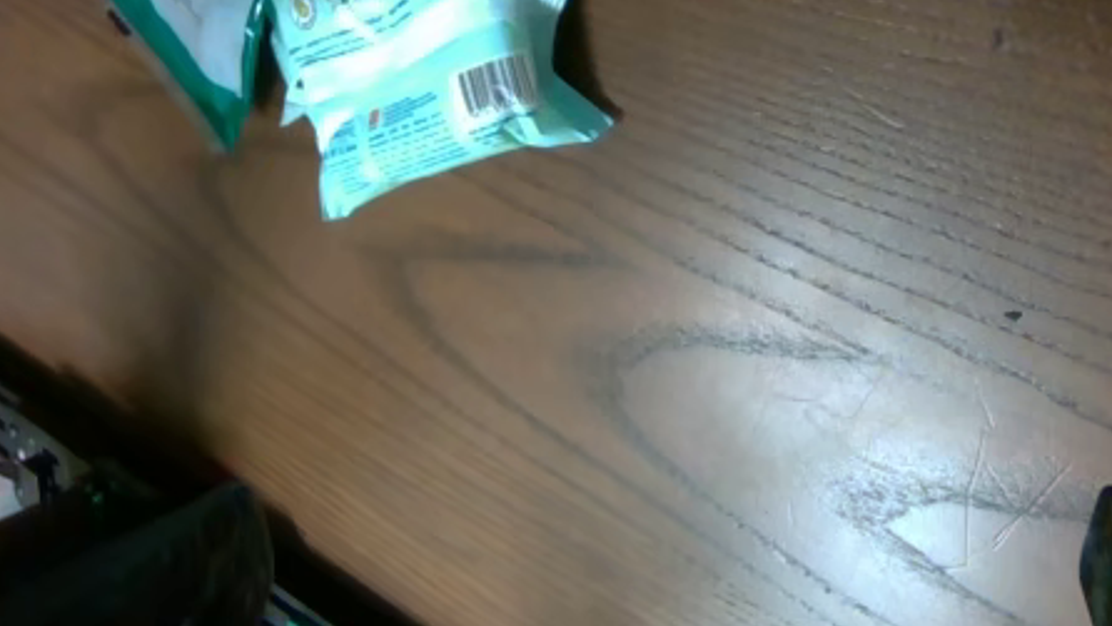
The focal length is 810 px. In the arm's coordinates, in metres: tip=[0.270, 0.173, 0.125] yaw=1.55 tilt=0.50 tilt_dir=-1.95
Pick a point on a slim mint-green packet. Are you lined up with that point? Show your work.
Slim mint-green packet: at (427, 91)
Spot straight below the gripper: (907, 277)
Error right in the picture ≈ -0.139 m
Error up in the picture ≈ 0.046 m
Picture right, in the arm's axes = (cos(yaw), sin(yaw)) = (cos(1.55), sin(1.55)) = (0.021, 1.000)
Picture up, in the arm's axes = (-sin(yaw), cos(yaw)) = (-1.000, 0.021)
Move = error right × picture right + error up × picture up = -0.139 × (0.021, 1.000) + 0.046 × (-1.000, 0.021) = (-0.049, -0.138) m
New position = tip + move = (0.270, 0.173) + (-0.049, -0.138) = (0.221, 0.035) m
Distance to move = √((-0.049)² + (-0.138)²) = 0.146 m
Lined up (within 0.02 m)? 0.146 ≥ 0.02, so no
